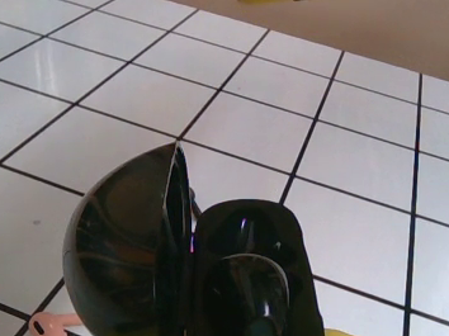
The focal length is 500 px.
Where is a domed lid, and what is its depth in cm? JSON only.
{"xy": [127, 242], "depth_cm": 6.7}
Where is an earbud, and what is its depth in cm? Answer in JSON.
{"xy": [46, 325], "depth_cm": 25.4}
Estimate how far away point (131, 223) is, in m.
0.069
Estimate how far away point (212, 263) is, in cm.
8.2
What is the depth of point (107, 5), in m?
0.626
